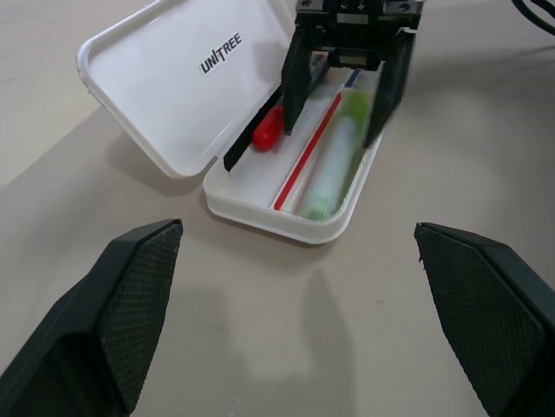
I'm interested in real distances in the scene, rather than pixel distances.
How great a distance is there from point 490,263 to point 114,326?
0.075m

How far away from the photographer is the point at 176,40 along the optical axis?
0.204m

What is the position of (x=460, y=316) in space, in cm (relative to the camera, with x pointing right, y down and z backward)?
(4.2, 2.5, -7.8)

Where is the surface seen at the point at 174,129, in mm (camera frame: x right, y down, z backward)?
(-60, -47, -198)

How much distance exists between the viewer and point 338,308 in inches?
6.36

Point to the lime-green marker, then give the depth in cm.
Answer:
(334, 166), 21.6 cm

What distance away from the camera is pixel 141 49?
0.612 feet

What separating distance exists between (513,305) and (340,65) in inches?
8.40

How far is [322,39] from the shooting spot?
0.226 m

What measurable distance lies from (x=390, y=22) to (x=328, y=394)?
19.7 cm

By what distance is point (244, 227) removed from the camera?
0.205m

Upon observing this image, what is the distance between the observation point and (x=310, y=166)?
8.84 inches

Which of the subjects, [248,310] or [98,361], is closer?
[98,361]

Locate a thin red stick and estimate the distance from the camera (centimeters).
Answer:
[308, 152], 23.3 centimeters

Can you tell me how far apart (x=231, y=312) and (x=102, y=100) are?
124 millimetres

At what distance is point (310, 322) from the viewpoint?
0.521ft

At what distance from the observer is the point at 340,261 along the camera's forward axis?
0.587 ft

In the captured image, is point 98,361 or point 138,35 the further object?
point 138,35

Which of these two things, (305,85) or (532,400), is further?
(305,85)
